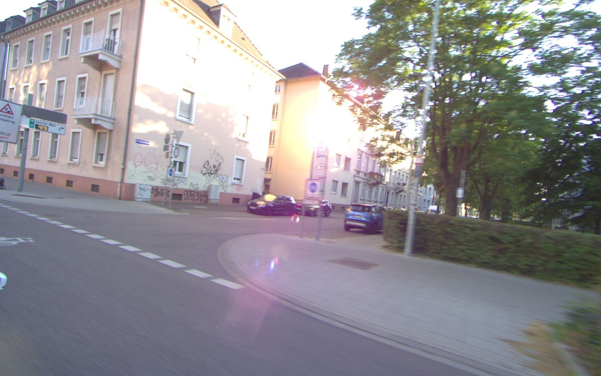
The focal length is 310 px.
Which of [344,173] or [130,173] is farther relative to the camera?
[344,173]

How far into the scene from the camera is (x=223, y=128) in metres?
22.9

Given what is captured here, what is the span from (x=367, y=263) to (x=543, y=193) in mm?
14075

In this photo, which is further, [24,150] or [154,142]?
[24,150]

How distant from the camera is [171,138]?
63.2 ft

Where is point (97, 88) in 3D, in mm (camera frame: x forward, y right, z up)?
(19157, -12257, 5795)

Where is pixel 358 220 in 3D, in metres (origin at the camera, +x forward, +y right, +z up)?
(16.57, 3.07, -1.67)

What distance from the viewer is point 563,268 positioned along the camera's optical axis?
7833mm

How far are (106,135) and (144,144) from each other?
9.36 feet

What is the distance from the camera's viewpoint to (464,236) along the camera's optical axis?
29.3ft

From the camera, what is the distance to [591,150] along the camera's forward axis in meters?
14.3

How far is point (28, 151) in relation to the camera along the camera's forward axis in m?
23.5

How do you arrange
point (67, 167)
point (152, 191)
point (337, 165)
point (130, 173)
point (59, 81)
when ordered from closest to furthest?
point (130, 173) → point (152, 191) → point (67, 167) → point (59, 81) → point (337, 165)

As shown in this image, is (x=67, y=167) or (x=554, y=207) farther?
(x=67, y=167)

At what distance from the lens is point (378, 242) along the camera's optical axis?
12.2 m

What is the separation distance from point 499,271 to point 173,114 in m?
18.2

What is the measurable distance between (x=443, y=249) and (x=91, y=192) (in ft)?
63.0

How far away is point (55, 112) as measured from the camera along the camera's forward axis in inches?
854

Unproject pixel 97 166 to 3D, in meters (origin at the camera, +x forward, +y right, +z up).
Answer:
(18.58, -12.04, 1.21)

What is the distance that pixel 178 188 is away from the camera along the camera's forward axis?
20051mm

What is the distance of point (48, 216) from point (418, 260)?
11.2 metres

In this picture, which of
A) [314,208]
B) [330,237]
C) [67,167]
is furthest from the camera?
[67,167]

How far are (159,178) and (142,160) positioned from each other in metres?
1.47
